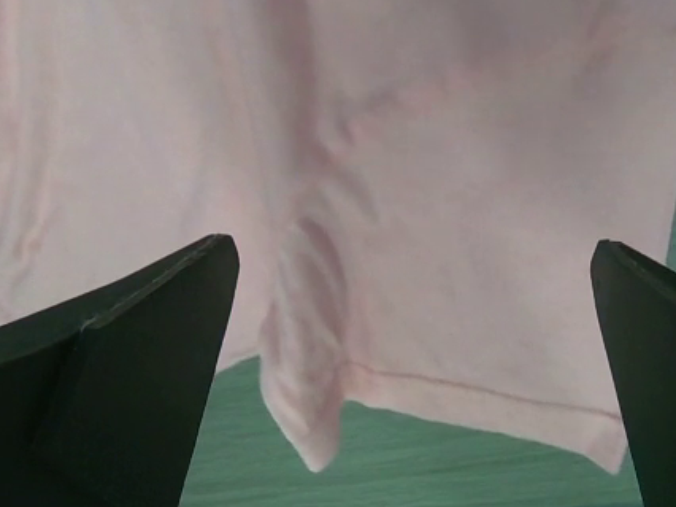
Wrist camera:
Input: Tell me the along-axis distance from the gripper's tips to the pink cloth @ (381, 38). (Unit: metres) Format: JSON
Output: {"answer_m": 0.089}
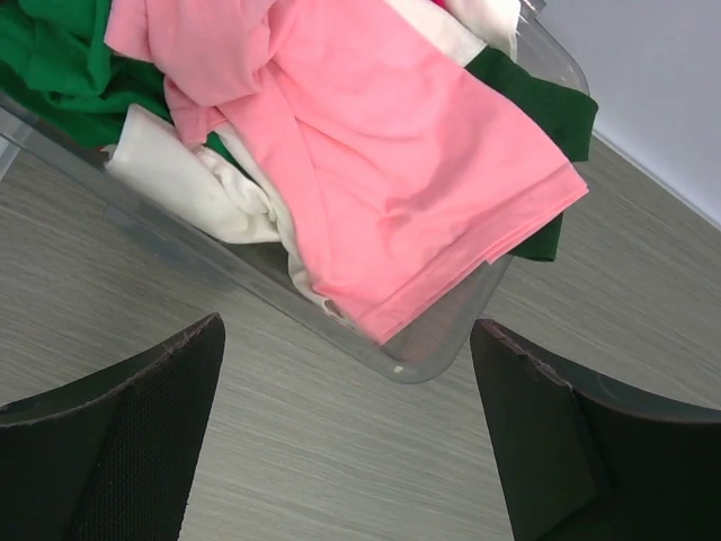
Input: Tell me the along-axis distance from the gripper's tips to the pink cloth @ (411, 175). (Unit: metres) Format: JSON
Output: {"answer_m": 0.203}
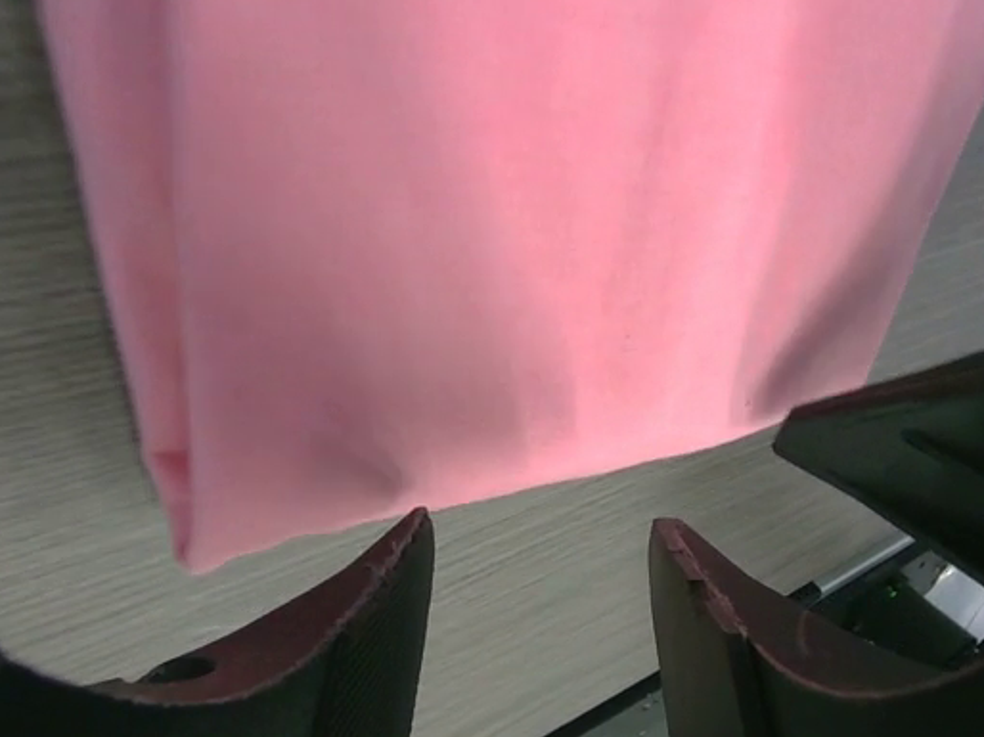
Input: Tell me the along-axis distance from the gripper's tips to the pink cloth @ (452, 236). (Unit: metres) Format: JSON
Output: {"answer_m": 0.038}
